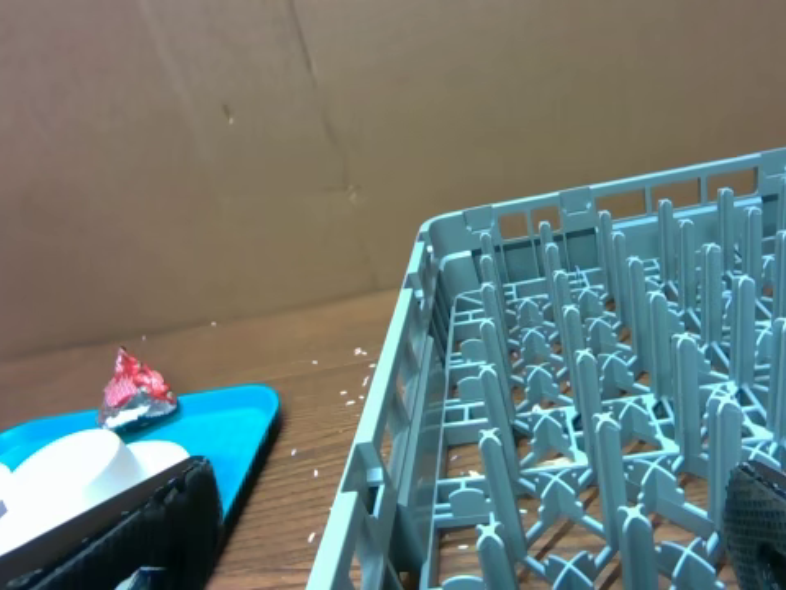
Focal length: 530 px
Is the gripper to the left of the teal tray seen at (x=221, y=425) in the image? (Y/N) N
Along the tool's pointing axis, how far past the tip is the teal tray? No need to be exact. 290 millimetres
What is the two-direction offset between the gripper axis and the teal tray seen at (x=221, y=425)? 214 millimetres left and 219 millimetres down
